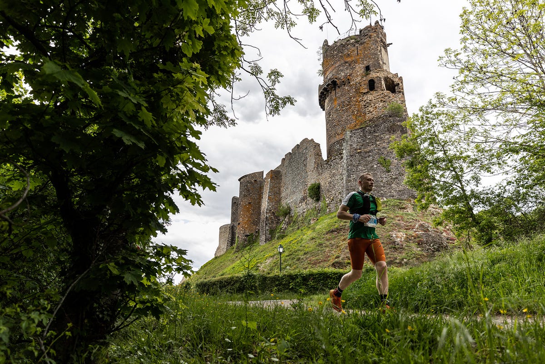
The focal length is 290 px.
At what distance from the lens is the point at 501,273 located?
13.8 feet

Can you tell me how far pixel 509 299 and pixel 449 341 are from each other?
183 centimetres

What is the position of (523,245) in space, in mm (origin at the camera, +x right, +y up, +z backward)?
(4292, -1084, -4984)

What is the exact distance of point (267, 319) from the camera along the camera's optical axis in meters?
2.68

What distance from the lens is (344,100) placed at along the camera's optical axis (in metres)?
17.6

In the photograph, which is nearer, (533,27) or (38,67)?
(38,67)

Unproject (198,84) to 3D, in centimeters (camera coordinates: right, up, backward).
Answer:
(-49, 63, -191)

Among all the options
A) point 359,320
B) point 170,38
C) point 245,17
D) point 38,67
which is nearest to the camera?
point 38,67

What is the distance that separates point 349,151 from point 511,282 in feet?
42.4

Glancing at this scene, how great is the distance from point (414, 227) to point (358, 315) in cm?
1081

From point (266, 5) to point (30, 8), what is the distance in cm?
362

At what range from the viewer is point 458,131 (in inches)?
392

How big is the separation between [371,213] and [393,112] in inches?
535

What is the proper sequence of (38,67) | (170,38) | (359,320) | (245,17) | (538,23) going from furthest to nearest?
1. (538,23)
2. (245,17)
3. (359,320)
4. (170,38)
5. (38,67)

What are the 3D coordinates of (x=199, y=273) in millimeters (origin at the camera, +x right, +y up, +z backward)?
(-643, -799, -2557)

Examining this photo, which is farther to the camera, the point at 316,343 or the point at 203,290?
the point at 203,290

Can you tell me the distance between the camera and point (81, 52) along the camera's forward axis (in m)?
2.32

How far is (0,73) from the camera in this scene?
1.63 metres

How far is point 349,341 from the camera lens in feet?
7.11

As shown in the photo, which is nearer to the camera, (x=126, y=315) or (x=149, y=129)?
(x=149, y=129)

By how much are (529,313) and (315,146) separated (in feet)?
62.1

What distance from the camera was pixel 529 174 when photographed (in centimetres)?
796

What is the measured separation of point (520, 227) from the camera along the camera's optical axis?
8.21 m
